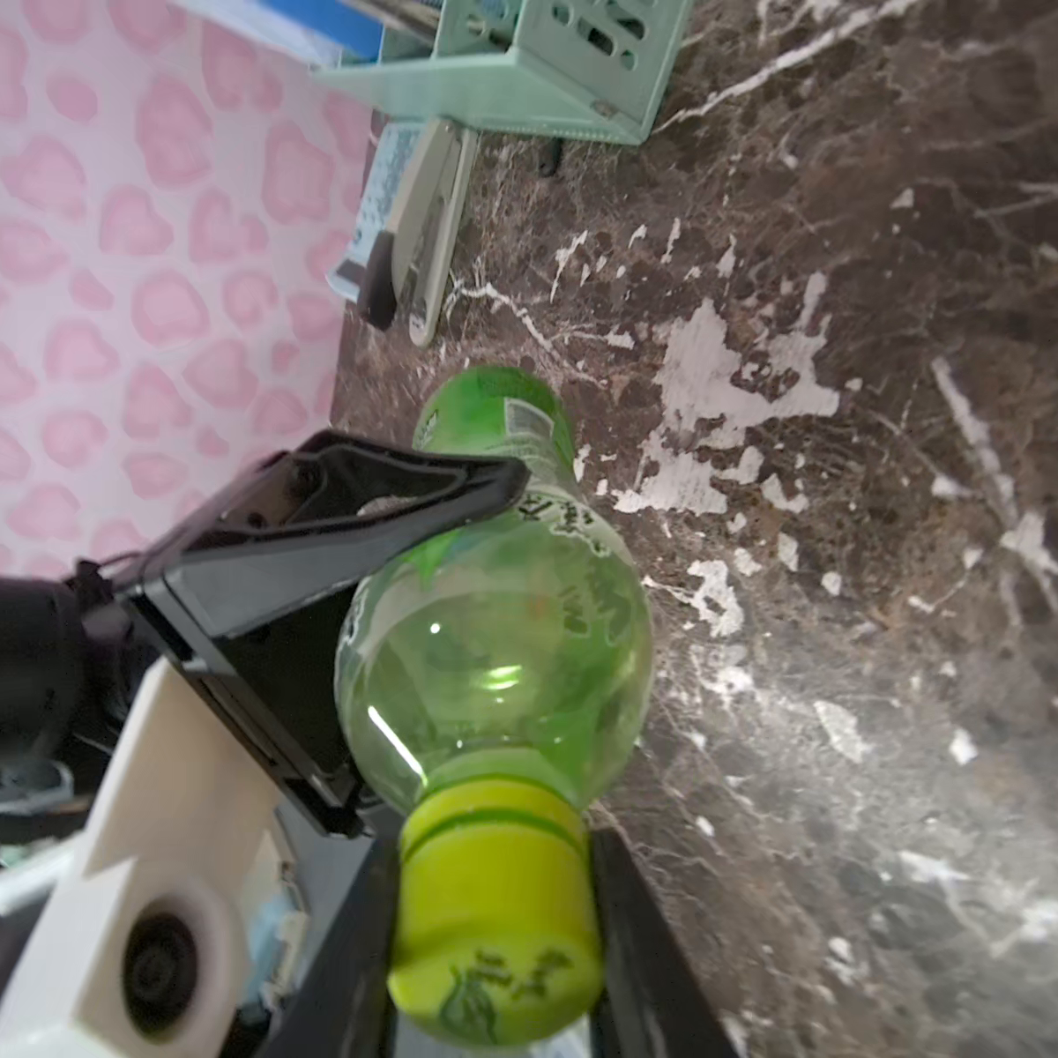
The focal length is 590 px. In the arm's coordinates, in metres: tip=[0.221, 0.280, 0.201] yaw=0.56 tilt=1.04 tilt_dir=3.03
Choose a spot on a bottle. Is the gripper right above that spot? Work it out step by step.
Bottle: at (494, 641)
Where the gripper would land: (933, 725)
Gap right in the image: about -0.008 m
Gap up in the image: about 0.033 m
Image right, in the arm's axes = (cos(yaw), sin(yaw)) = (cos(0.56), sin(0.56)) = (0.847, 0.531)
Image up, in the arm's axes = (-sin(yaw), cos(yaw)) = (-0.531, 0.847)
Move = gap right * image right + gap up * image up = -0.008 * (0.847, 0.531) + 0.033 * (-0.531, 0.847) = (-0.024, 0.024) m
New position = tip + move = (0.221, 0.280) + (-0.024, 0.024) = (0.197, 0.304) m
Length of the move = sqrt((-0.024)^2 + 0.024^2) = 0.034 m
Lined up (within 0.02 m)? 0.034 >= 0.02, so no
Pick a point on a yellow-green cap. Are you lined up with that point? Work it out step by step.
Yellow-green cap: at (494, 979)
Where the gripper would land: (933, 725)
Gap right in the image: about 0.017 m, ignoring height (the point only appears left of the landing spot because of the viewpoint)
Gap up in the image: about -0.003 m
Image right, in the arm's axes = (cos(yaw), sin(yaw)) = (cos(0.56), sin(0.56)) = (0.847, 0.531)
Image up, in the arm's axes = (-sin(yaw), cos(yaw)) = (-0.531, 0.847)
Move = gap right * image right + gap up * image up = 0.017 * (0.847, 0.531) + (-0.003) * (-0.531, 0.847) = (0.016, 0.006) m
New position = tip + move = (0.221, 0.280) + (0.016, 0.006) = (0.237, 0.286) m
Length of the move = sqrt(0.016^2 + 0.006^2) = 0.017 m
Lined up (within 0.02 m)? 0.017 < 0.02, so yes
